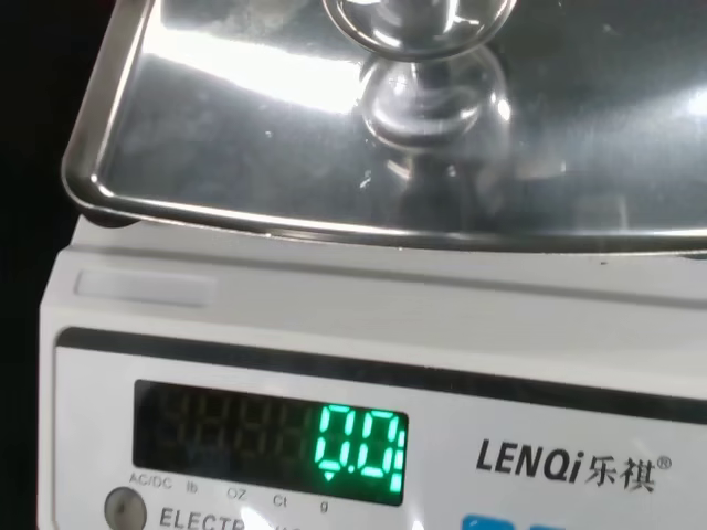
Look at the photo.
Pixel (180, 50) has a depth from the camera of 0.19m.
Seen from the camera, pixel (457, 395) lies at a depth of 0.17m.
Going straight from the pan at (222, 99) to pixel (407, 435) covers 0.10m.
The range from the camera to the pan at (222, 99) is 0.19m.
